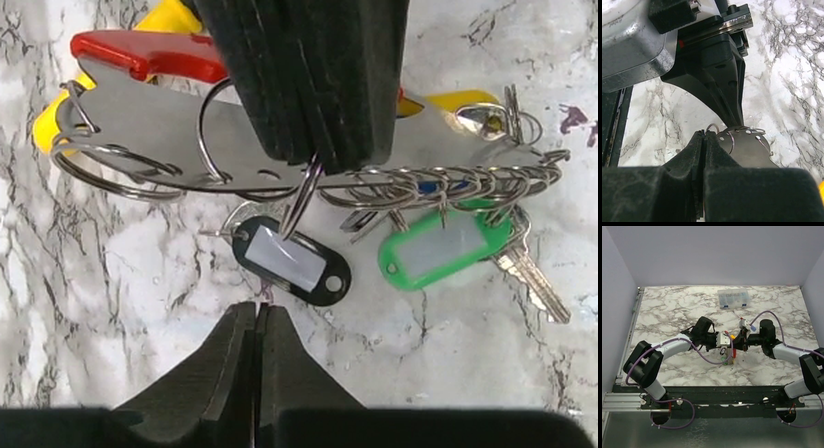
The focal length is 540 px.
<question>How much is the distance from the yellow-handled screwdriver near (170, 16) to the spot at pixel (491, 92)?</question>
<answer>12.3 cm</answer>
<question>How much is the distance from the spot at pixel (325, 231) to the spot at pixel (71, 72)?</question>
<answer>12.8 cm</answer>
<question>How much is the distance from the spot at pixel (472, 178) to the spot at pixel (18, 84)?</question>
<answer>19.4 cm</answer>
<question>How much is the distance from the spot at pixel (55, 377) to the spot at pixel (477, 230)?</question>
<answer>18.1 cm</answer>
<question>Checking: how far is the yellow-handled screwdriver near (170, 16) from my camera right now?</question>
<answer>20.6 cm</answer>
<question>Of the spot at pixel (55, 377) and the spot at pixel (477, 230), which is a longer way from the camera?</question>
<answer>the spot at pixel (55, 377)</answer>
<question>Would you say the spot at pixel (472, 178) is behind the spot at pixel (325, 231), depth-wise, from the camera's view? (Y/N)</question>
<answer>N</answer>
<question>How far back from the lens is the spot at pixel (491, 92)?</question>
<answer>20.0 cm</answer>
